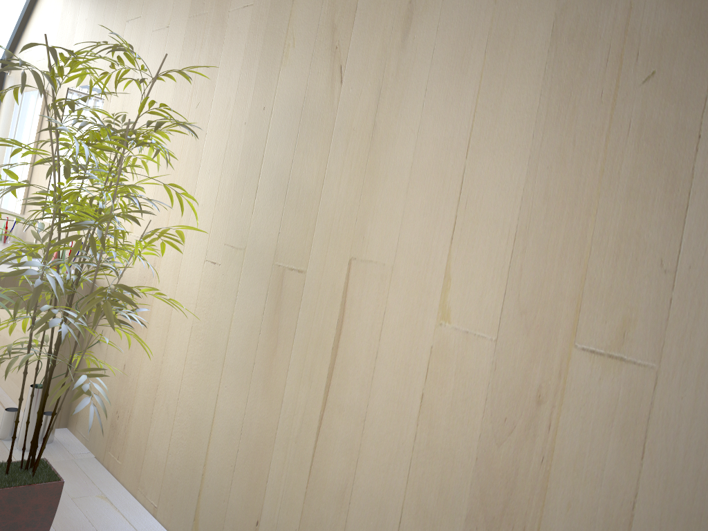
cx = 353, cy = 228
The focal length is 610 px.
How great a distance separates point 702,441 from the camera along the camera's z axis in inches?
44.4

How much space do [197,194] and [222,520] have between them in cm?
125

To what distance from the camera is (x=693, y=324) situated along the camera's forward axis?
1166 millimetres

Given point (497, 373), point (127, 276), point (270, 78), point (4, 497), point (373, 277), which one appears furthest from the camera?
point (127, 276)

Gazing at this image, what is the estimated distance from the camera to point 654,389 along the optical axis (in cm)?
120

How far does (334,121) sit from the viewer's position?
2.00 m

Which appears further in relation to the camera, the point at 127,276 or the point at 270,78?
the point at 127,276

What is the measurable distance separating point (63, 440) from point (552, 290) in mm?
2627

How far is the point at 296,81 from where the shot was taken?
218 centimetres

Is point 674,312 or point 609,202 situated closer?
point 674,312

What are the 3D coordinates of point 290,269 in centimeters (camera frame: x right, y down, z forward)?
(-21, 14, 205)

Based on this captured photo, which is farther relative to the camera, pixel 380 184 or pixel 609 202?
pixel 380 184

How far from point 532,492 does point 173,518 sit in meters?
1.55

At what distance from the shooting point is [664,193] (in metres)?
1.24

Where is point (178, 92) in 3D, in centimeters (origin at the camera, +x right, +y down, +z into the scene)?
(-81, -63, 282)

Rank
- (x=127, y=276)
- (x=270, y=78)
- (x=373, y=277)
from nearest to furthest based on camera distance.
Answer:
1. (x=373, y=277)
2. (x=270, y=78)
3. (x=127, y=276)

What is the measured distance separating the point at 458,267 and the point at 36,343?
1.40 metres

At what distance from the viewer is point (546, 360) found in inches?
53.6

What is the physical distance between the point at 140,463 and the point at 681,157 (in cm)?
234

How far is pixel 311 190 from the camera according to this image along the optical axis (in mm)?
2032

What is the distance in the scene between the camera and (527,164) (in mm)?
1470

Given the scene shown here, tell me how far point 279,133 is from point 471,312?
41.0 inches

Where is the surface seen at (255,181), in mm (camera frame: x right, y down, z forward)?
(-366, -175, 2271)
